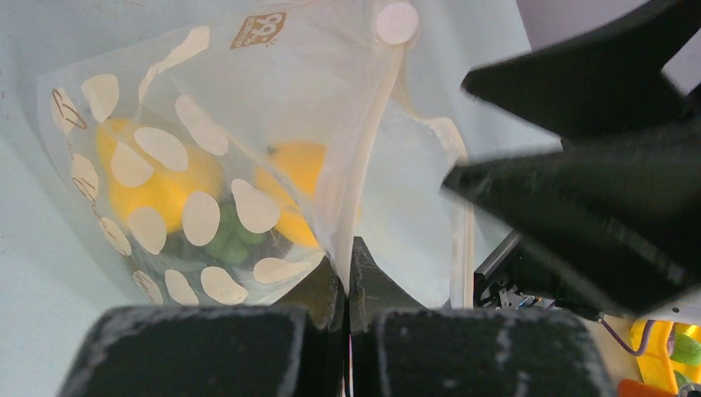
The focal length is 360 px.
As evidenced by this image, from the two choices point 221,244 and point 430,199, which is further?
point 430,199

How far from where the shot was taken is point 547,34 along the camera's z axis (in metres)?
0.614

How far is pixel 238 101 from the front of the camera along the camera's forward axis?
32.0cm

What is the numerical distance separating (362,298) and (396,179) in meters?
0.344

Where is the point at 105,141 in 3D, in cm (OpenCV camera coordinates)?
(-18.0, -4.2, 25.7)

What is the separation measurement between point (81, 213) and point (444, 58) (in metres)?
0.432

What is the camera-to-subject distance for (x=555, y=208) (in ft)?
0.394

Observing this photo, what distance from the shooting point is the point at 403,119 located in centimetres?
42.8

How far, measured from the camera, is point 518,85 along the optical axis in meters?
0.193

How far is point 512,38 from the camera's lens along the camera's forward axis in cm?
55.1

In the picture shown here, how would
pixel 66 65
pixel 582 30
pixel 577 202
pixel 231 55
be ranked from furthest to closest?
pixel 582 30
pixel 231 55
pixel 66 65
pixel 577 202

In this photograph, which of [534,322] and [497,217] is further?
[497,217]

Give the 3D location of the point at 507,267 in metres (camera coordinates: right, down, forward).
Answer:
(0.227, 0.101, 0.522)

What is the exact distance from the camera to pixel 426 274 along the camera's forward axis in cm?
44.3

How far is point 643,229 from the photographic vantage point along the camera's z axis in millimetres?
113

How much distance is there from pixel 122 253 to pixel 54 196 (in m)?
0.060

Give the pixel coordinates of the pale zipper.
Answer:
(369, 141)

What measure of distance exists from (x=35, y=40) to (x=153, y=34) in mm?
75
